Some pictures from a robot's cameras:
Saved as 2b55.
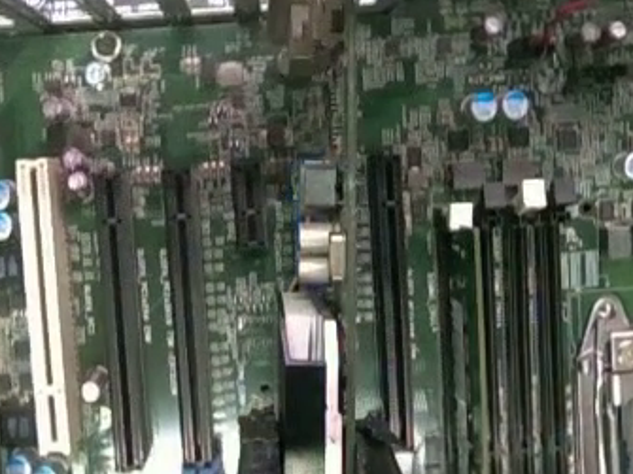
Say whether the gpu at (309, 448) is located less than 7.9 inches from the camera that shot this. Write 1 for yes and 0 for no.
1
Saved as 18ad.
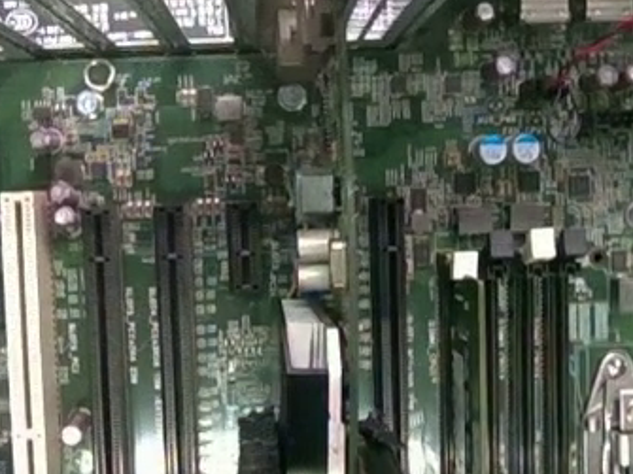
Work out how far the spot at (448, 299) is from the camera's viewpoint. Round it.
9 inches
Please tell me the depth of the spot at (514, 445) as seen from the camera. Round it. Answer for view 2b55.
9 inches
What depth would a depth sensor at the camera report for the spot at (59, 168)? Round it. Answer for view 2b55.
9 inches
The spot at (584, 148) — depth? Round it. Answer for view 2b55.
9 inches
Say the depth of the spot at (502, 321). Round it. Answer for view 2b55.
9 inches
